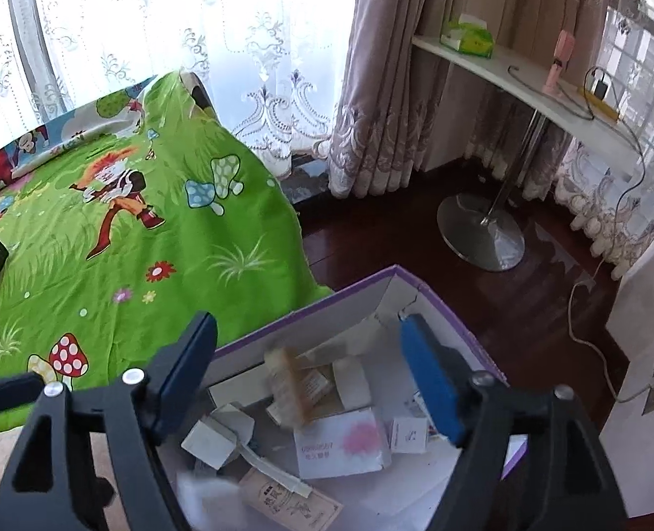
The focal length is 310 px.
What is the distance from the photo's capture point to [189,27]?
500 mm

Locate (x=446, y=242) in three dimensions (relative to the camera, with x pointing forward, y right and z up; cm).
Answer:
(112.9, 46.8, 8.3)

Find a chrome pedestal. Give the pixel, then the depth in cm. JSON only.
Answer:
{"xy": [481, 231], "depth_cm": 116.9}

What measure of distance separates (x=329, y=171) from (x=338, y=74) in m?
0.367

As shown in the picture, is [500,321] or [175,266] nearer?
[175,266]

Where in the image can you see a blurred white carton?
(206, 496)

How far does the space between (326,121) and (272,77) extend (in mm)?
300

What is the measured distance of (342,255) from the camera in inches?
42.27

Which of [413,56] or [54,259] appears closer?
[54,259]

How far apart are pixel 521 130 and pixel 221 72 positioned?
1.229 metres

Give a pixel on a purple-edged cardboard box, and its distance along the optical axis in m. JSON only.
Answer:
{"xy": [305, 310], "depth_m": 0.280}

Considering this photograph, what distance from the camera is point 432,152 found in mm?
1176

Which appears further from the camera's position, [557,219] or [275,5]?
[557,219]

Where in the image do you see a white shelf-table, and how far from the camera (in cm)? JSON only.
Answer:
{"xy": [528, 85], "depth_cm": 53.3}

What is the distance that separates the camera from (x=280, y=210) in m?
0.325

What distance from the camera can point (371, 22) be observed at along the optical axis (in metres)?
0.591

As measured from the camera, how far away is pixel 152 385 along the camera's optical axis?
0.229ft

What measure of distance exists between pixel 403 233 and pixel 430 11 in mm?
798

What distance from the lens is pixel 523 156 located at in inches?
33.07

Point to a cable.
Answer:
(582, 341)

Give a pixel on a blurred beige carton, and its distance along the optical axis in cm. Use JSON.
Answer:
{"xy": [291, 385], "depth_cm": 28.4}

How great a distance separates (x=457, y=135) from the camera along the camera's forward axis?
1193 mm

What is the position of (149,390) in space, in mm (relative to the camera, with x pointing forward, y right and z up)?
(68, -47, -36)
